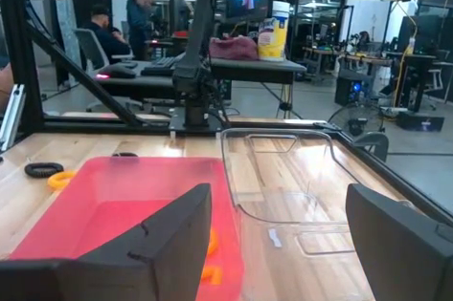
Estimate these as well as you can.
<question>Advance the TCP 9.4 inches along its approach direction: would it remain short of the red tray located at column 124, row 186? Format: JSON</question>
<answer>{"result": true}</answer>
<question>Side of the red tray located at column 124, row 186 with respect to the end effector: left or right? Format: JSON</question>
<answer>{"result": "left"}</answer>
